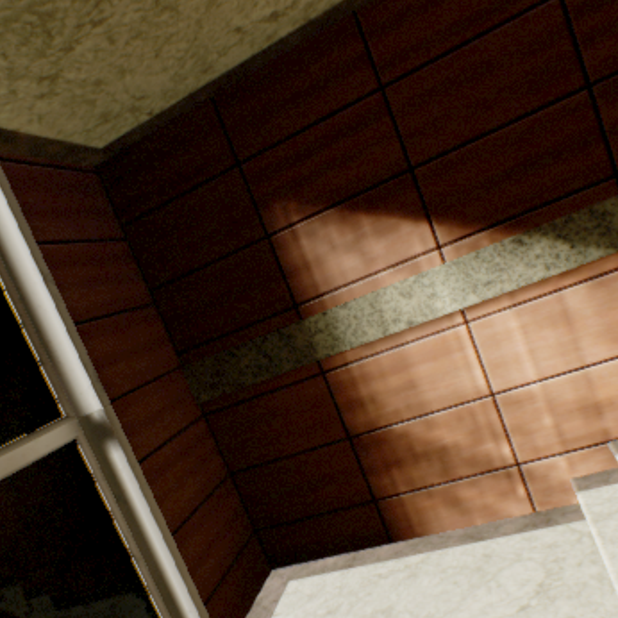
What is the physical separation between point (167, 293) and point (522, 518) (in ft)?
9.54

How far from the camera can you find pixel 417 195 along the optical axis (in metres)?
3.67

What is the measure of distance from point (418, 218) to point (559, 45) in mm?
1131

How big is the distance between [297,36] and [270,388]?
2215mm

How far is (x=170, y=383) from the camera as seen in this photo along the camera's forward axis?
399 centimetres

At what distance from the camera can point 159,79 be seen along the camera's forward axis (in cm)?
334

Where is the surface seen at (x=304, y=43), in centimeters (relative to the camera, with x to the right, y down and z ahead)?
(-4, -158, 373)

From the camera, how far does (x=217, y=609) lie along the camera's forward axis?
11.3 feet

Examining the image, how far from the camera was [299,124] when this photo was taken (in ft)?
12.4

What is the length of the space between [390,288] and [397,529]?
5.67 ft

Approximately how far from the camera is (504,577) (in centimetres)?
314

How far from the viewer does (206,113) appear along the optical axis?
3.93 metres

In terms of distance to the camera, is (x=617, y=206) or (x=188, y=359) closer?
(x=617, y=206)

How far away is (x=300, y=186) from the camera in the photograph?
3.84 meters

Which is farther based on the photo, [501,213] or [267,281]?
[267,281]

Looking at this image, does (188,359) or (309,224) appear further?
(188,359)

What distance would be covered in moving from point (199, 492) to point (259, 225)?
1864 millimetres

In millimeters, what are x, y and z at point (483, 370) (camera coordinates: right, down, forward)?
(1107, 414, 3703)

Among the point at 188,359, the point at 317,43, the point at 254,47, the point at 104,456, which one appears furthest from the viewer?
the point at 188,359

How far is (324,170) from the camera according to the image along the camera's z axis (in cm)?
379

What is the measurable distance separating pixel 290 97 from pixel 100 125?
3.86 ft

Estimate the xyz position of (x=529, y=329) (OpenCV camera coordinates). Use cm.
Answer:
(135, 15, 360)

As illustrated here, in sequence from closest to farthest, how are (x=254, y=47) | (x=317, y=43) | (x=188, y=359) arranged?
1. (x=254, y=47)
2. (x=317, y=43)
3. (x=188, y=359)
